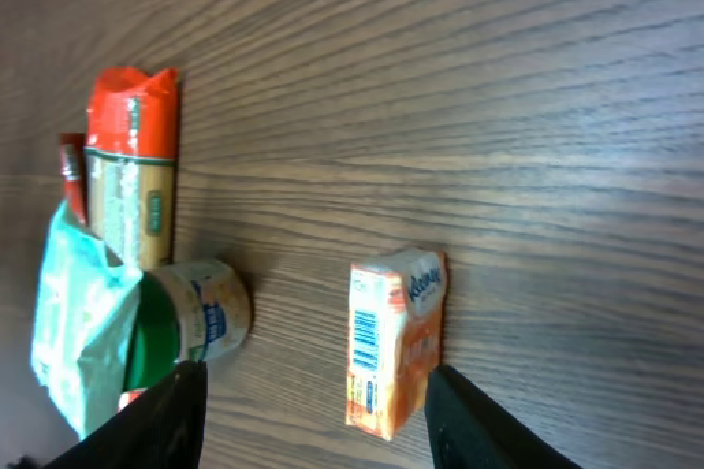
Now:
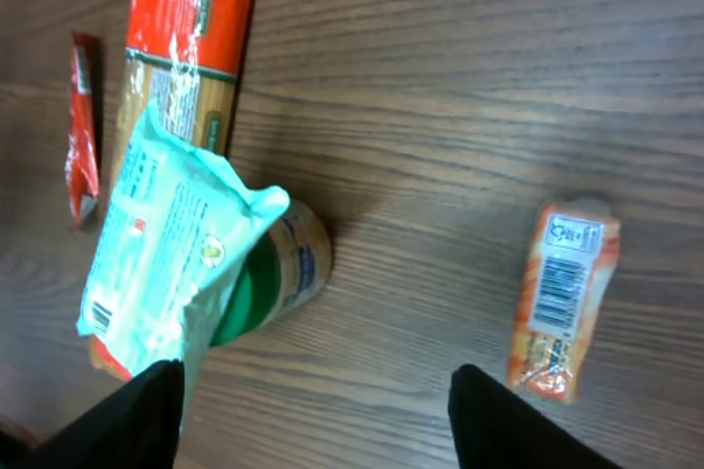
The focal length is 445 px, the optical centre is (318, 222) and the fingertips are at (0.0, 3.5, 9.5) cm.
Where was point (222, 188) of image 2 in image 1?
[98, 265]
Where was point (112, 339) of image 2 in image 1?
[53, 388]
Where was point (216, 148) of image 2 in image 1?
[161, 220]
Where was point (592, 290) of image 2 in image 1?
[387, 336]
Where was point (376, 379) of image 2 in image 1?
[296, 419]
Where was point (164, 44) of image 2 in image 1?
[111, 142]
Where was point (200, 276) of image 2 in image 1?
[85, 336]
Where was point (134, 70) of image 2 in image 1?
[93, 164]
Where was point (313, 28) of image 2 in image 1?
[221, 115]
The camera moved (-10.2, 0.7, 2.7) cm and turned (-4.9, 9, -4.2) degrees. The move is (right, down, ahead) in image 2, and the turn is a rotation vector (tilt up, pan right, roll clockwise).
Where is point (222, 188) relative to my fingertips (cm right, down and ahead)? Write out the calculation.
In image 1: (98, 265)
Lens distortion: small
With the camera's turn undone = (98, 265) rotated by (4.9, -9, 4.2) degrees = (2, 209)
Shift in x = 2 - 222 = -220 px
Pixels from centre = 2 - 318 = -316 px
Depth = (focal length · move right - pixels from centre · move ahead) / shift = (445 · (-10.2) - (-316) · 2.7) / (-220) = (-4539 - (-853.2)) / (-220) = -3685.8 / (-220) = 16.8 cm
Right of the camera = (x - centre x) · depth / focal length = (222 - 318) · 16.8 / 445 = -3.6 cm
Down from the camera = (y - centre y) · depth / focal length = (188 - 222) · 16.8 / 445 = -1.3 cm
From the fingertips = (right, down, depth) - fingertips = (-3.6, -1.3, 16.8) - (0.0, 3.5, 9.5) = (-3.6, -4.8, 7.3) cm
Between the fingers? no
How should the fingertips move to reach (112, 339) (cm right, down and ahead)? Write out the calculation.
In image 1: (53, 388)
Lens distortion: small
With the camera's turn undone = (53, 388) rotated by (4.9, -9, 4.2) degrees = (-55, 339)
Shift in x = -55 - 112 = -167 px
Pixels from centre = -55 - 318 = -373 px
Depth = (focal length · move right - pixels from centre · move ahead) / shift = (445 · (-10.2) - (-373) · 2.7) / (-167) = (-4539 - (-1007.1)) / (-167) = -3531.9 / (-167) = 21.1 cm
Right of the camera = (x - centre x) · depth / focal length = (112 - 318) · 21.1 / 445 = -9.8 cm
Down from the camera = (y - centre y) · depth / focal length = (339 - 222) · 21.1 / 445 = 5.5 cm
From the fingertips = (right, down, depth) - fingertips = (-9.8, 5.5, 21.1) - (0.0, 3.5, 9.5) = (-9.8, 2.0, 11.6) cm
Between the fingers? no
